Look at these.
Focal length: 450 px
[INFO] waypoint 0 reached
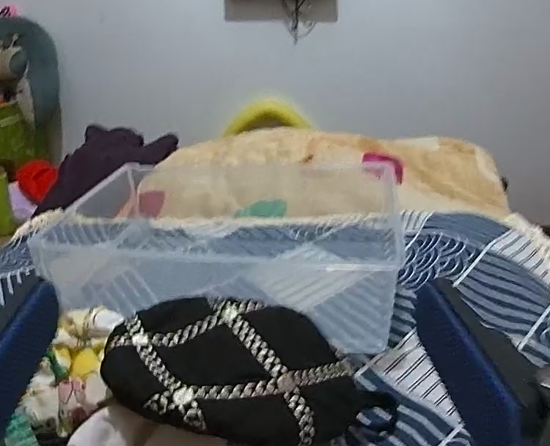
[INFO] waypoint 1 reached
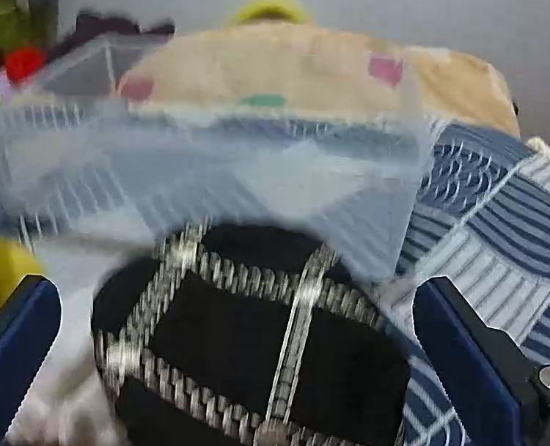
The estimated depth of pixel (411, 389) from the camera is 18.3 cm.
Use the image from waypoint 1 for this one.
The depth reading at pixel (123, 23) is 93.4 cm.
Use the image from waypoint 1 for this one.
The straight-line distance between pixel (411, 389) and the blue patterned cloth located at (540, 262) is 11.1 cm.
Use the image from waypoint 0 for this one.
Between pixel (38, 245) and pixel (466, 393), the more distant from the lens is pixel (38, 245).
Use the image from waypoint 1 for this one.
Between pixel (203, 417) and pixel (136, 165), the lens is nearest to pixel (203, 417).
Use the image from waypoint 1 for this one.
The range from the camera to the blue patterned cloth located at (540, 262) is 22.6 cm.
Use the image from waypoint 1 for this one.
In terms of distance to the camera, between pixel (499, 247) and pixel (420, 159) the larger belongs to pixel (499, 247).
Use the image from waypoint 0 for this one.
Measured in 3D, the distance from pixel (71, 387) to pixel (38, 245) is 13.2 cm.
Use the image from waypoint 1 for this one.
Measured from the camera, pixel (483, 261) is 23.6 cm away.
